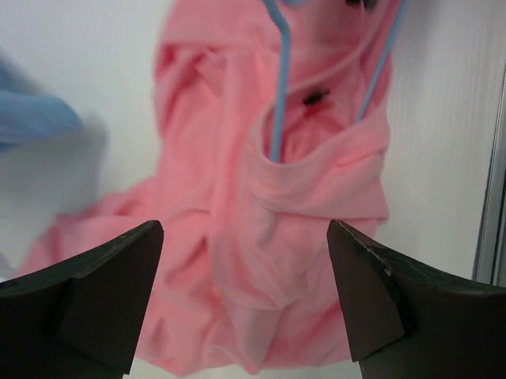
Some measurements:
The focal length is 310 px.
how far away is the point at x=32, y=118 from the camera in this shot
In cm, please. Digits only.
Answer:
22
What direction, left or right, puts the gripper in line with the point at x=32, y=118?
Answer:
left
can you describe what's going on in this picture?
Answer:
a crumpled pink cloth lies on a pale surface, with thin blue strips or cords running down to it from the top. two black gripper fingers reach in from the bottom corners, and something blurry and blue sits at the left edge. there's also a dark strip along the right side.
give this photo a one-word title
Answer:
fabric
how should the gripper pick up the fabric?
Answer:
gently pinch a raised fold
